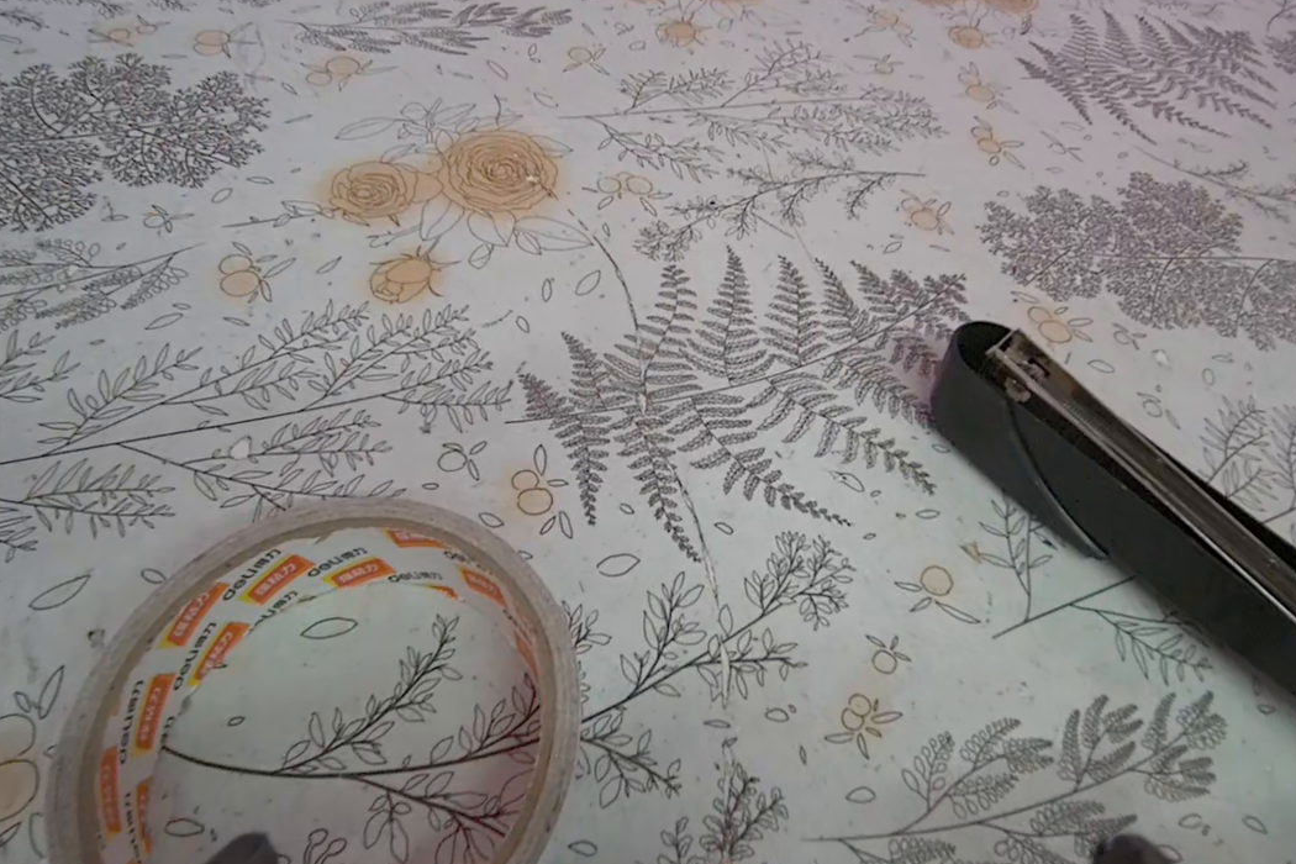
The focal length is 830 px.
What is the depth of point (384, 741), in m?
0.176
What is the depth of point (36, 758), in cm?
16.5
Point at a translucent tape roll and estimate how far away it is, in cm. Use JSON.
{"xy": [337, 690], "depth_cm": 18.1}
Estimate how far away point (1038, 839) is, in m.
0.184
